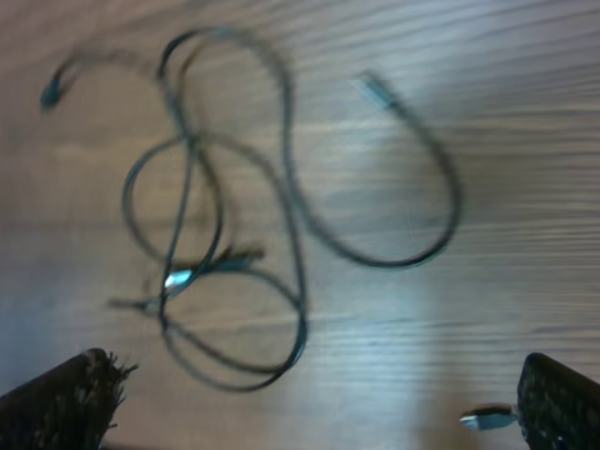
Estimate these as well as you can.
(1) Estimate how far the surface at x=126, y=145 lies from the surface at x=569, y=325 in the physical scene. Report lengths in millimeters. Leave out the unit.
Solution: 393
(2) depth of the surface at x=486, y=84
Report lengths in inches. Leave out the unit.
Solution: 10.3
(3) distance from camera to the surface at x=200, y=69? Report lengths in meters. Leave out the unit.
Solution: 0.321
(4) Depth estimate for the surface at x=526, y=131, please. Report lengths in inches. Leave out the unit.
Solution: 10.3
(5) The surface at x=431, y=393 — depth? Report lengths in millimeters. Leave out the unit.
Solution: 352
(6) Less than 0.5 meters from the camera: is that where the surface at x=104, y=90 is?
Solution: yes
